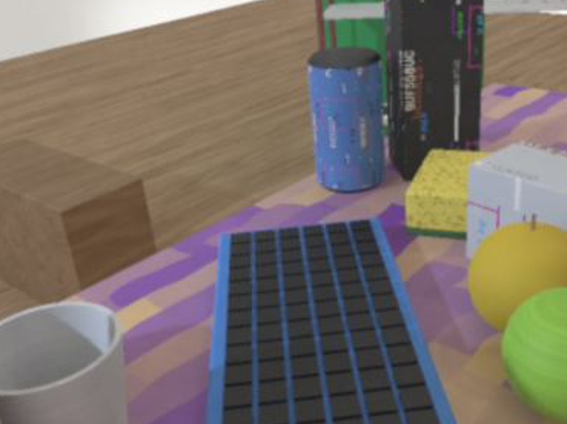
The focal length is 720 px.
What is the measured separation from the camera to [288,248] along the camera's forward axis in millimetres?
540

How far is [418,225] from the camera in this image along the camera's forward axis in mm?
567

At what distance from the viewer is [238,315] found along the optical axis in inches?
18.22

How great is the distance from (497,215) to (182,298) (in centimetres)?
23.3

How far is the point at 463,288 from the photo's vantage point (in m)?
0.496

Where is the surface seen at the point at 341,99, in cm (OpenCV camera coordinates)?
(5.1, -9.7, 61.8)

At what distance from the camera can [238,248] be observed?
54.7 centimetres

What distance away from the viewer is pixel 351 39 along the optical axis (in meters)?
2.293

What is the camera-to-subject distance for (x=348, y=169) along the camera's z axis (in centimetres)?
64.6

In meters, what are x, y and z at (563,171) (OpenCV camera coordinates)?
(0.190, -0.028, 0.474)

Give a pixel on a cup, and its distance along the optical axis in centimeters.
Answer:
[65, 415], 33.1 centimeters

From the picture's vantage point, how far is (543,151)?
509 mm
